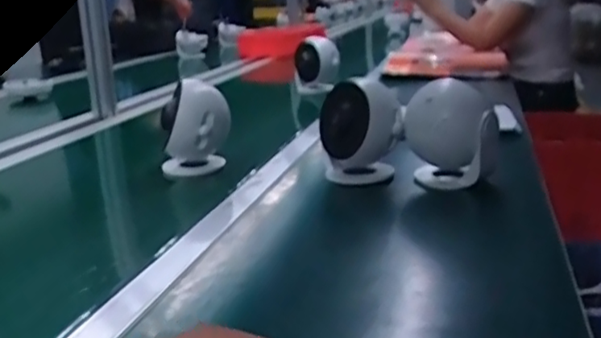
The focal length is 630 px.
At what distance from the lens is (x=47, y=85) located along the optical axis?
5.082 ft

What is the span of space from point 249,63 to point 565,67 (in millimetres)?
1025

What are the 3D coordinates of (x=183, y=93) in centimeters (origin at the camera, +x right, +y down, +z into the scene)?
(-16.1, -10.3, 86.7)

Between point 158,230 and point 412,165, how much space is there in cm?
75.7

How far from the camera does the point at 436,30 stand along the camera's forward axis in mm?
2112

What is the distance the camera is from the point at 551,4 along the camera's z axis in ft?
5.989

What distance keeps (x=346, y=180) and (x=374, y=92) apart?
0.128m

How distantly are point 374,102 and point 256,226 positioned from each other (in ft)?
0.724

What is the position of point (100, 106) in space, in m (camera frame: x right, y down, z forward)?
(-0.399, -0.124, 1.258)

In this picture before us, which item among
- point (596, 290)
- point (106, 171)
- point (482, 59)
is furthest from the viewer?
point (482, 59)

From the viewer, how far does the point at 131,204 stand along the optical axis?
4.560 ft

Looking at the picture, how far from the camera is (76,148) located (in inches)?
55.10

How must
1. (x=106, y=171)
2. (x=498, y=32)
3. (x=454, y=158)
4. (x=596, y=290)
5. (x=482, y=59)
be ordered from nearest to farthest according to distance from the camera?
(x=454, y=158), (x=106, y=171), (x=596, y=290), (x=482, y=59), (x=498, y=32)

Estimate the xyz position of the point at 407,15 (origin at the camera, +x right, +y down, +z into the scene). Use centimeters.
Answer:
(39.4, -56.7, 233.1)

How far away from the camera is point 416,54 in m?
2.027

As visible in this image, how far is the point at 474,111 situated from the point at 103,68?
78.6cm

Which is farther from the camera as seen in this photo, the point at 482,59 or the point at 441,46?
the point at 441,46

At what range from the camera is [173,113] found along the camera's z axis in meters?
0.871

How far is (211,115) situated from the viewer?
85.5 centimetres

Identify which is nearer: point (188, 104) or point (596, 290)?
point (188, 104)

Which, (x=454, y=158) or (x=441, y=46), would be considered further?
(x=441, y=46)

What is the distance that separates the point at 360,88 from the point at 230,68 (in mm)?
1465

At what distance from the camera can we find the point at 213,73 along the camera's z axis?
2.279 metres
